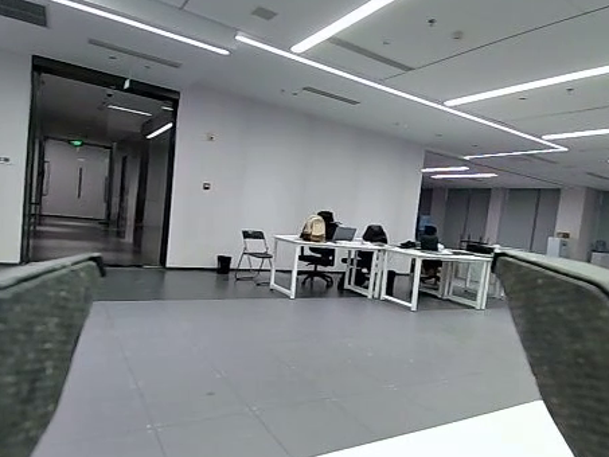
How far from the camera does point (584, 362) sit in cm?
6.3

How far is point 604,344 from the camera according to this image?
59 millimetres

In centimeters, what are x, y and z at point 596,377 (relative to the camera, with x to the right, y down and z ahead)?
(4.5, 2.3, 6.0)

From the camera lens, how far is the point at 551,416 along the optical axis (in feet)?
0.24

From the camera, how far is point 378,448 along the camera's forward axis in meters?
0.59

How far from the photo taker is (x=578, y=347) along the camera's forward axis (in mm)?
64

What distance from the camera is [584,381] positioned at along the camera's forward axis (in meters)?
0.06

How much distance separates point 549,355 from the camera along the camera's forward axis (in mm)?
73

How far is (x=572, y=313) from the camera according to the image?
0.07 m

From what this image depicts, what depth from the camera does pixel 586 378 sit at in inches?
2.46
